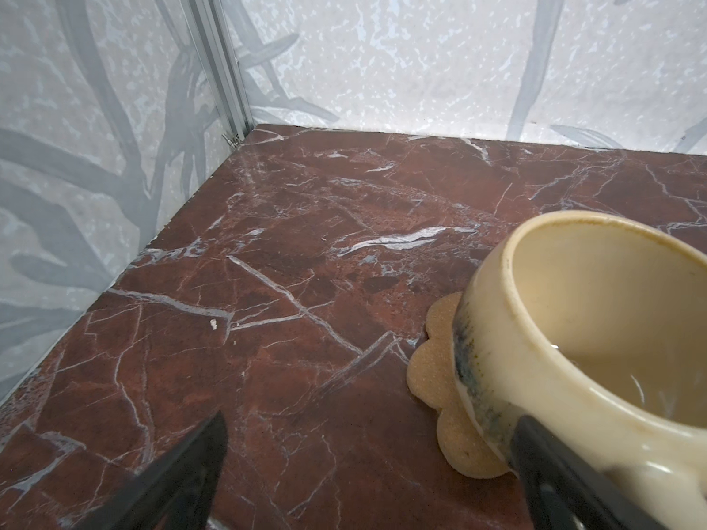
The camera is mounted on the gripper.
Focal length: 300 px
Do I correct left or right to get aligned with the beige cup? Right
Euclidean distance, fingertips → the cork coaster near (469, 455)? 8.3 centimetres
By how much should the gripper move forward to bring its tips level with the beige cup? 5.0 centimetres
